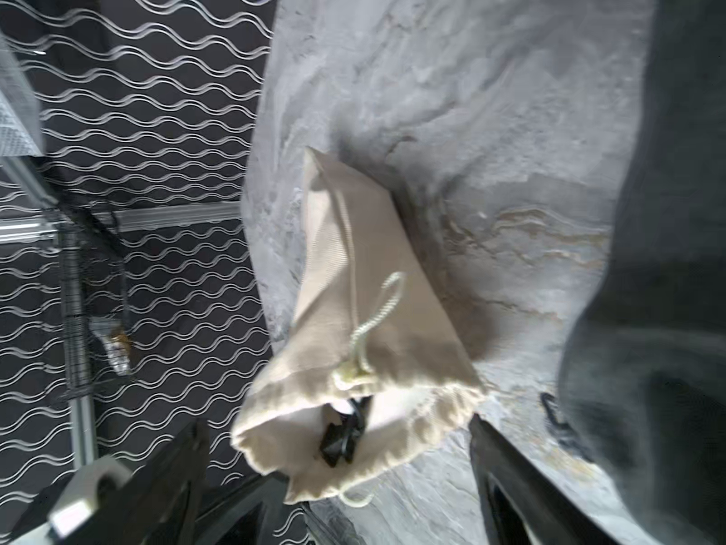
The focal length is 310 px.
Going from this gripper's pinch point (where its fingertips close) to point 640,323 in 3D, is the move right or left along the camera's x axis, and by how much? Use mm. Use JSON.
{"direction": "right", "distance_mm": 84}

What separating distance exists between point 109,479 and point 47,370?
0.62m

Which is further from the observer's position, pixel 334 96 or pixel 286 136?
pixel 286 136

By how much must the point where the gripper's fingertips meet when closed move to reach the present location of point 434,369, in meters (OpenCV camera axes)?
(0.046, 0.001, 0.077)

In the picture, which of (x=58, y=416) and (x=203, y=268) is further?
(x=203, y=268)

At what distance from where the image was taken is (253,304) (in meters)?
0.81

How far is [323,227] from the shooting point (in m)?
0.22

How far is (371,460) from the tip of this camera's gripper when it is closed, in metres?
0.14

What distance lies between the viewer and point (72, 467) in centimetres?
55.3

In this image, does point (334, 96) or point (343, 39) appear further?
point (334, 96)

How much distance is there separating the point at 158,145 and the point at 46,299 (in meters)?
0.40

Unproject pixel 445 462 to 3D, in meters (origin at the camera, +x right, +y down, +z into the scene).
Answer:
(0.068, 0.149, 0.264)

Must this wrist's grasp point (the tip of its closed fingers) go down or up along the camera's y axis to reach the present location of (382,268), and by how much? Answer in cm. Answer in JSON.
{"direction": "up", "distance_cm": 5.2}

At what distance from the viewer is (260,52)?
1.596ft

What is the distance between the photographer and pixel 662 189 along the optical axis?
0.286 feet

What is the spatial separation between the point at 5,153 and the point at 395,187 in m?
0.49

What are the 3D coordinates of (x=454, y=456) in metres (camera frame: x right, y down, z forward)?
(0.073, 0.138, 0.254)

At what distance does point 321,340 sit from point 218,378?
66.6 centimetres

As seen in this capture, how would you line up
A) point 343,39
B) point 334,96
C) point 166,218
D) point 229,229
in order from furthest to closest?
point 229,229
point 166,218
point 334,96
point 343,39

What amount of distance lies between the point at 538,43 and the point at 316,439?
0.925ft

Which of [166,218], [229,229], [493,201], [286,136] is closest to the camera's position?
[493,201]

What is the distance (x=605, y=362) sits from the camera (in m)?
0.10

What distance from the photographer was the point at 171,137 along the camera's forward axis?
0.58 m

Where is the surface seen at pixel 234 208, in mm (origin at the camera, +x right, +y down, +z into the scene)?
(-372, -172, 846)

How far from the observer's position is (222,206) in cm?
83.3

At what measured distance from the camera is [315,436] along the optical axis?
25.1 centimetres

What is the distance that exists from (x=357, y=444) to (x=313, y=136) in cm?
31.7
